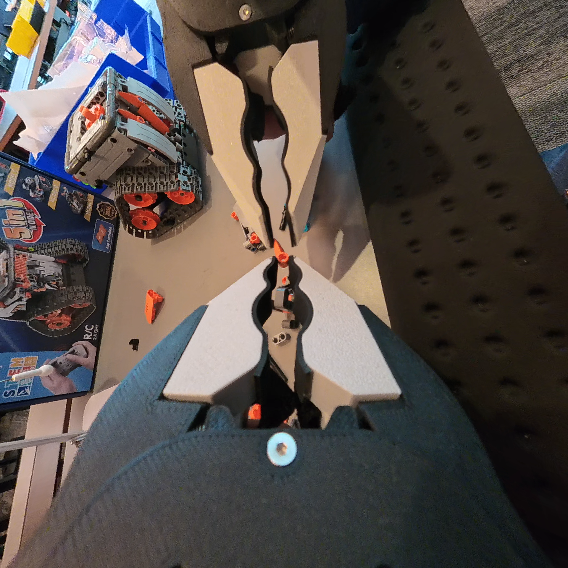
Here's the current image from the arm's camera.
* **less depth (point (17, 308) vs point (344, 32)):** Point (344, 32)
* **less depth (point (217, 222) vs point (261, 319)):** Point (261, 319)
* **less depth (point (85, 171) vs point (328, 114)):** Point (328, 114)
* **camera-to-point (531, 264) distance:** 12.7cm
* **spatial distance point (85, 171) to point (261, 319):** 30.3cm
* **3D dist point (531, 264) to point (328, 114):** 13.4cm
